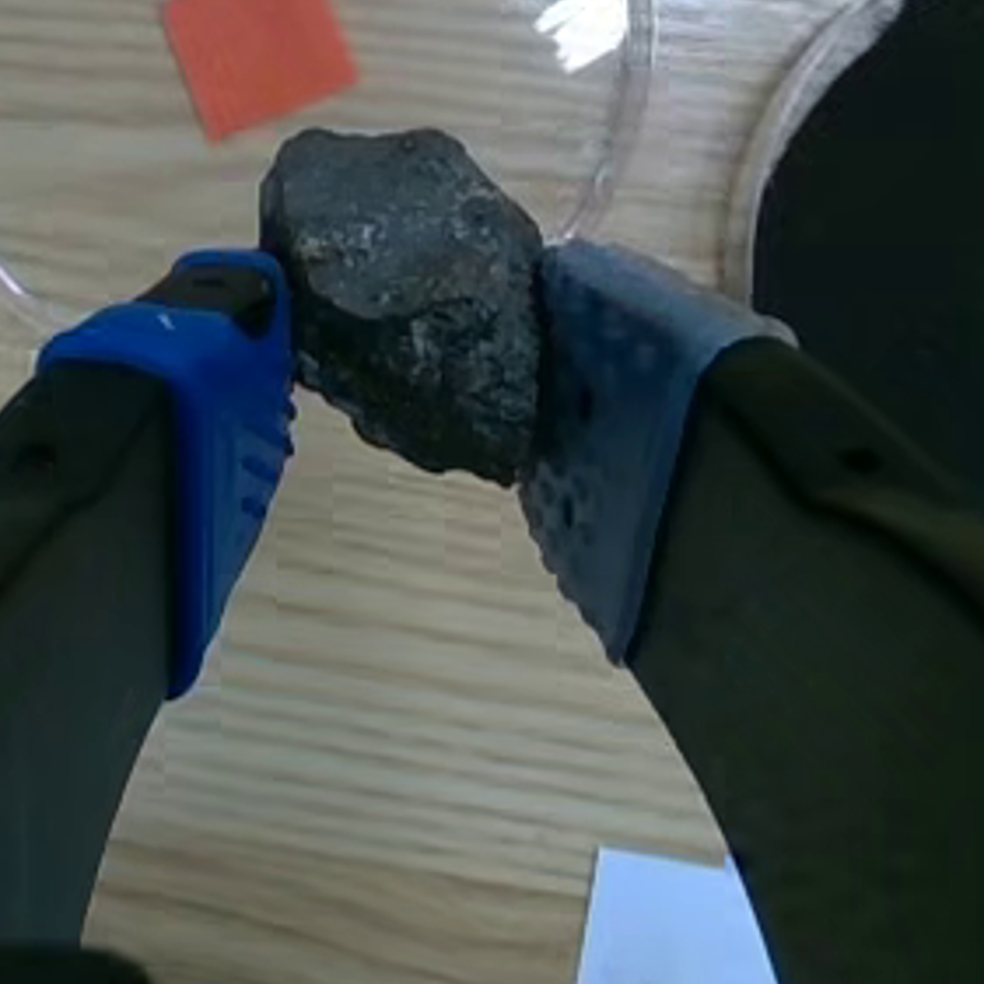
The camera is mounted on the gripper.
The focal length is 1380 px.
(1) Check whether the width of the rough dark grey mineral at (404, 257) is under 2.2 inches.
Solution: yes
